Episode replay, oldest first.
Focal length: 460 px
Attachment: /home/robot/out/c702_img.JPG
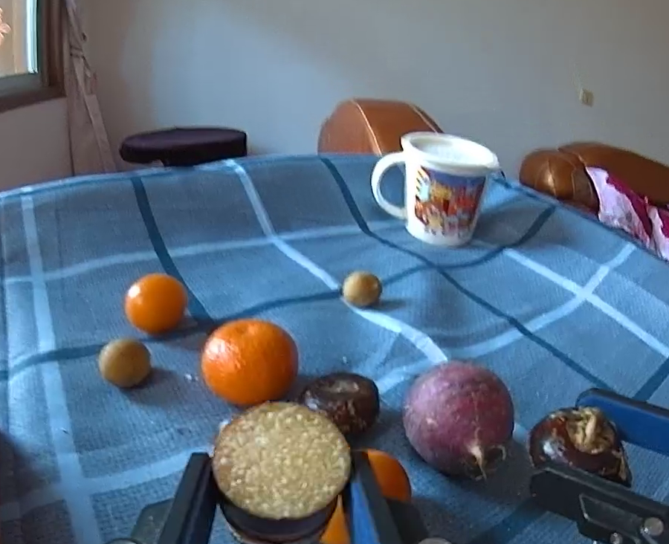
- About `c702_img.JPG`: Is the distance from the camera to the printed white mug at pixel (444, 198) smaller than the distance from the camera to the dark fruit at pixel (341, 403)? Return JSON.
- {"estimate": false}
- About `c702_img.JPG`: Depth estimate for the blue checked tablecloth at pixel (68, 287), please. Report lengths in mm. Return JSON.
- {"estimate_mm": 289}
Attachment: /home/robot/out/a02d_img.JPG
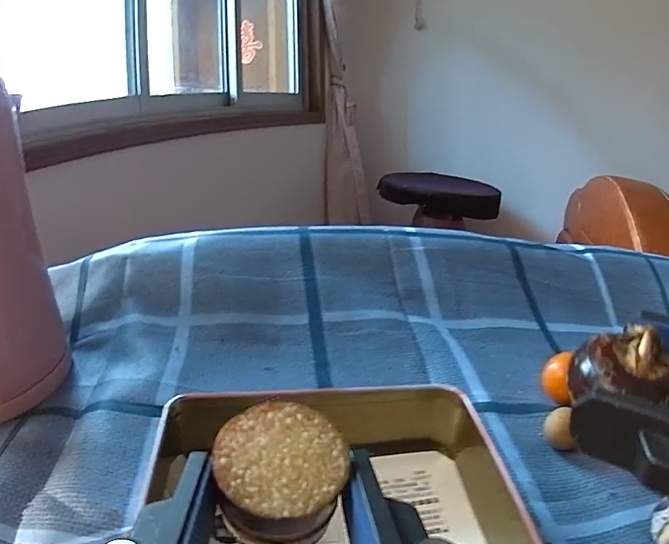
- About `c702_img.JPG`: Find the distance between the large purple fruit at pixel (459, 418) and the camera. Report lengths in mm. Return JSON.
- {"estimate_mm": 170}
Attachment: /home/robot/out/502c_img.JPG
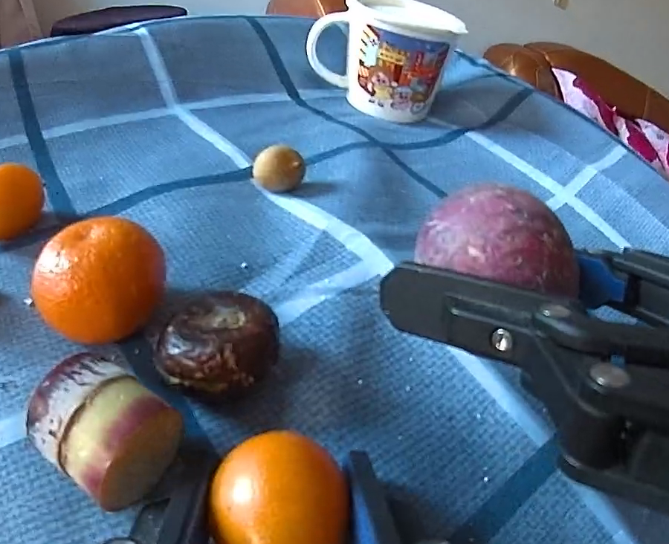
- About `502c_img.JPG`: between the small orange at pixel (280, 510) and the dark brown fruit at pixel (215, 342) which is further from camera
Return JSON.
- {"estimate": "dark brown fruit"}
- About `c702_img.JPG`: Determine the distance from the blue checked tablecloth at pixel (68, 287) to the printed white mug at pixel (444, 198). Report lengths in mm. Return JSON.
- {"estimate_mm": 337}
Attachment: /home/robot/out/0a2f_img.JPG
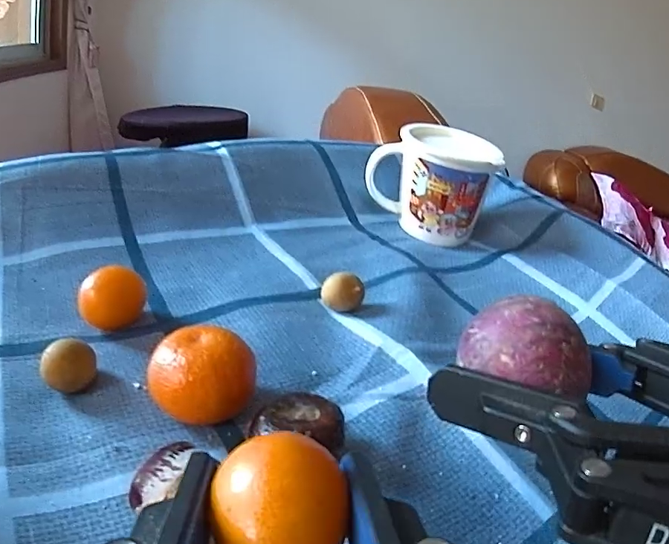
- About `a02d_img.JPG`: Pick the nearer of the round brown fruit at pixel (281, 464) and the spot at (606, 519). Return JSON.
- {"estimate": "round brown fruit at pixel (281, 464)"}
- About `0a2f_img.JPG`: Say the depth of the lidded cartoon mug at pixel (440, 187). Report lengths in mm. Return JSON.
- {"estimate_mm": 391}
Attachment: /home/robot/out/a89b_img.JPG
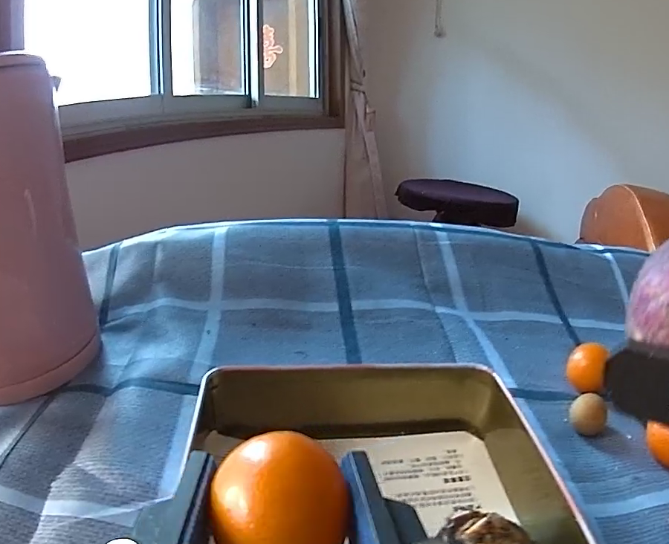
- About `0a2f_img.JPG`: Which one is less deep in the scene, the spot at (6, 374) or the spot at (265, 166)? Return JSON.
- {"estimate": "spot at (6, 374)"}
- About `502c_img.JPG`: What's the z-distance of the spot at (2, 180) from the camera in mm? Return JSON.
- {"estimate_mm": 165}
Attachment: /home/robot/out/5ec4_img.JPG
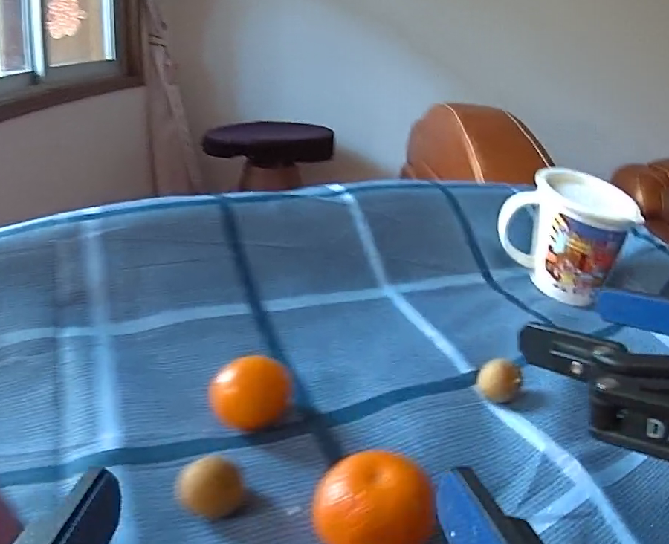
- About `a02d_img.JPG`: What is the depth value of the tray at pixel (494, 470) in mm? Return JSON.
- {"estimate_mm": 172}
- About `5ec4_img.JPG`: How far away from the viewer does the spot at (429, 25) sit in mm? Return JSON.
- {"estimate_mm": 2067}
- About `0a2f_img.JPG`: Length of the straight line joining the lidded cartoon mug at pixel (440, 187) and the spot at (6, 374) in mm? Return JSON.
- {"estimate_mm": 354}
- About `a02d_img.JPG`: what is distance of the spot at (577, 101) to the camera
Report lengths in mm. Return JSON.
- {"estimate_mm": 2063}
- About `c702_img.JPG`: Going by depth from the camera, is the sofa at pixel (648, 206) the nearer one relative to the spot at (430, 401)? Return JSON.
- {"estimate": false}
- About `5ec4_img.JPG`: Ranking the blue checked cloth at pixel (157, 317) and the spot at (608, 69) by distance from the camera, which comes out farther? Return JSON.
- {"estimate": "spot at (608, 69)"}
